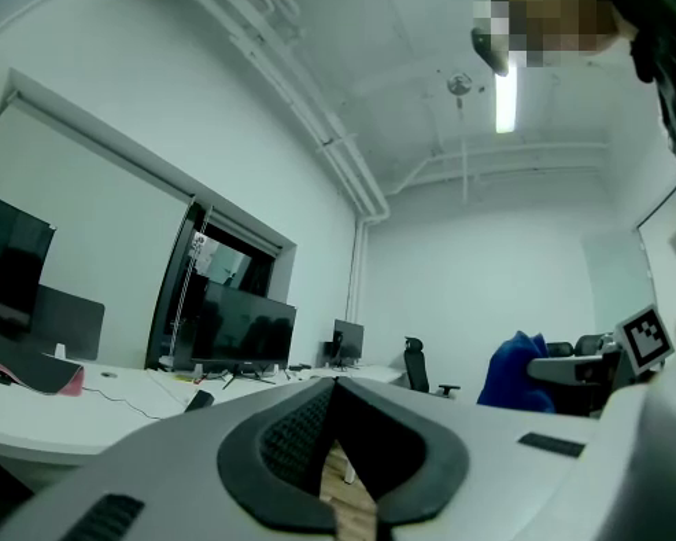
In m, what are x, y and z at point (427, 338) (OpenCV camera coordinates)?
(1.085, 0.817, 2.318)

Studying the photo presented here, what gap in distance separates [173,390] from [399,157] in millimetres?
3265

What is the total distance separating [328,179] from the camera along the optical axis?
230.9 cm

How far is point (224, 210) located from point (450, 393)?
283.7 centimetres

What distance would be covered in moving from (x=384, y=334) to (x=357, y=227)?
1.504 m

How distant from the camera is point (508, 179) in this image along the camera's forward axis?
7.587 ft

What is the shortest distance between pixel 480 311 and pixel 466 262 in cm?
61.9

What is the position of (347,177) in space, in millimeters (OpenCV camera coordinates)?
(114, -1086, 2314)

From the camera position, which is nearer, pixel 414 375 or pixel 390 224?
pixel 414 375

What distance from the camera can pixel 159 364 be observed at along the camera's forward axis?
908 mm

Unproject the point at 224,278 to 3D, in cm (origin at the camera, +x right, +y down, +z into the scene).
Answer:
(-85.0, 5.1, 142.5)

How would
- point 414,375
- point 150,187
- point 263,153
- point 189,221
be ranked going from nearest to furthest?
point 150,187, point 189,221, point 263,153, point 414,375

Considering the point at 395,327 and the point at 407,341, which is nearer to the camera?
the point at 407,341

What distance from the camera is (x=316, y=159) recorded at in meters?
2.098

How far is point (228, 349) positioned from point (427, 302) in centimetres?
227.6

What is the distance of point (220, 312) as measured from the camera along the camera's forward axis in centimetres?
85.4

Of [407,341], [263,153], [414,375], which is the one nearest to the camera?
[263,153]

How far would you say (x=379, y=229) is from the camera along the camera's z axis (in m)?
3.077

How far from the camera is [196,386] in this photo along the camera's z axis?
0.700 metres

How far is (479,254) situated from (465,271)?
0.286 m

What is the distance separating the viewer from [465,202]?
99.20 inches

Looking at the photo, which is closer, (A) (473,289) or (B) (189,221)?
(B) (189,221)

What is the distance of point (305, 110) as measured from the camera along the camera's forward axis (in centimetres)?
146.9
